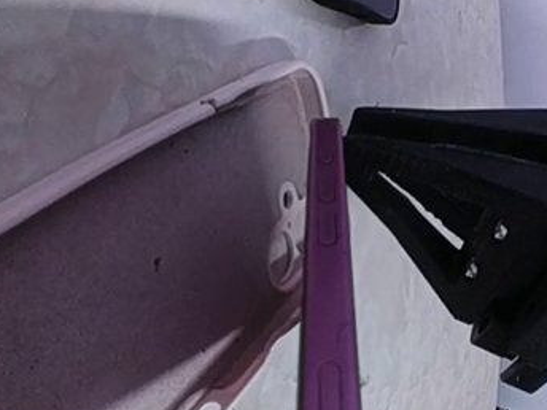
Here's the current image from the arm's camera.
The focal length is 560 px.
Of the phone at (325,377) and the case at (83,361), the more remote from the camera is the case.
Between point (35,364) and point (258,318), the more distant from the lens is point (258,318).
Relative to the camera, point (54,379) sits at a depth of 112mm.
